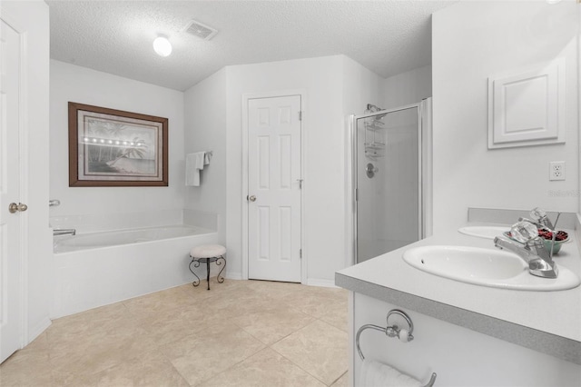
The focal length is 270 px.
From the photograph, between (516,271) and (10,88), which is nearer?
(516,271)

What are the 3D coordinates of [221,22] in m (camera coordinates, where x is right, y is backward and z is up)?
(-0.58, -2.27, 1.42)

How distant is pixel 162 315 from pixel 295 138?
2016 mm

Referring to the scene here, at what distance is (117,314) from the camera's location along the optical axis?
7.20 feet

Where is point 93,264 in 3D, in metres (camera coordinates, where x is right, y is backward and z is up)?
(-1.68, -2.33, -0.61)

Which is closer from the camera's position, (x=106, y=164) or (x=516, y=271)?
(x=516, y=271)

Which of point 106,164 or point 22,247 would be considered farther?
point 106,164

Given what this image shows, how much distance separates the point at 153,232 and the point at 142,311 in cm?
138

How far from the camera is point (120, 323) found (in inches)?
80.6

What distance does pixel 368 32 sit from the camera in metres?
2.43

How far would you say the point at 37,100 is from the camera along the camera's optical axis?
74.0 inches

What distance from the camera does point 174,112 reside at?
380 cm

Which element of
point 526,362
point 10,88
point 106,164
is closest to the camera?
point 526,362

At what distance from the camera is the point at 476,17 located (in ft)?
6.20

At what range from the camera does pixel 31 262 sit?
181cm

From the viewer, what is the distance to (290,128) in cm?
291

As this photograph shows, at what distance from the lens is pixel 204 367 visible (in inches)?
60.5

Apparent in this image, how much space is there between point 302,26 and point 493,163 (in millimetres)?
1814

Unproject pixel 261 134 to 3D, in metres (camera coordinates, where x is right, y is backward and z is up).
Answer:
(-0.31, -2.97, 0.64)

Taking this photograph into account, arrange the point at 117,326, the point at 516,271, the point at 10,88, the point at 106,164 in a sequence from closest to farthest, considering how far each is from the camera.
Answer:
the point at 516,271 → the point at 10,88 → the point at 117,326 → the point at 106,164

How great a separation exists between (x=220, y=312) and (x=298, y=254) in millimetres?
985

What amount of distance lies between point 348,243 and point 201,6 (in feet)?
8.02

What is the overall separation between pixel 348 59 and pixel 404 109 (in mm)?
835
